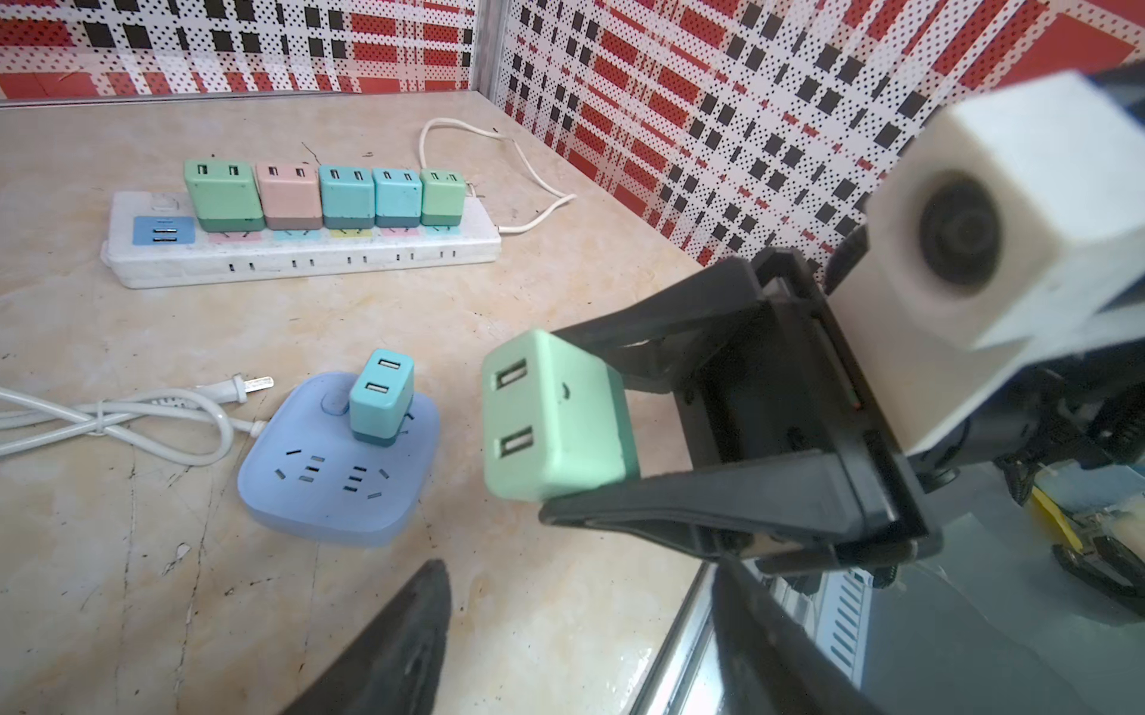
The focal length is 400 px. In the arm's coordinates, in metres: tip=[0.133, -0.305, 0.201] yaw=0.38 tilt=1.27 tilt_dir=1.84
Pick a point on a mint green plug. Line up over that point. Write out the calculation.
Mint green plug: pixel (554, 408)
Where the gripper would land: (469, 696)
Gap right in the image ≈ -0.014 m, ignoring height (the point only appears right of the landing spot because of the viewpoint)
Gap up in the image ≈ 0.030 m
Image right, in the arm's axes = (cos(yaw), sin(yaw)) = (cos(0.38), sin(0.38)) = (0.929, 0.371)
Image up, in the arm's axes = (-sin(yaw), cos(yaw)) = (-0.371, 0.929)
Move = gap right × image right + gap up × image up = -0.014 × (0.929, 0.371) + 0.030 × (-0.371, 0.929) = (-0.024, 0.023) m
Goal = tip + move = (0.133, -0.305) + (-0.024, 0.023) = (0.109, -0.282) m
Length of the move = √((-0.024)² + 0.023²) = 0.033 m
Lined up to begin with (within 0.02 m)? 0.033 ≥ 0.02, so no
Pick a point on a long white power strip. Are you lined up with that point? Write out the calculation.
Long white power strip: pixel (157, 251)
Where the gripper would land: (469, 696)
Gap right in the image ≈ -0.276 m
Gap up in the image ≈ 0.228 m
Image right, in the arm's axes = (cos(yaw), sin(yaw)) = (cos(0.38), sin(0.38)) = (0.929, 0.371)
Image up, in the arm's axes = (-sin(yaw), cos(yaw)) = (-0.371, 0.929)
Move = gap right × image right + gap up × image up = -0.276 × (0.929, 0.371) + 0.228 × (-0.371, 0.929) = (-0.341, 0.109) m
Goal = tip + move = (0.133, -0.305) + (-0.341, 0.109) = (-0.208, -0.196) m
Length of the move = √((-0.341)² + 0.109²) = 0.358 m
Lined up (within 0.02 m)? 0.358 ≥ 0.02, so no
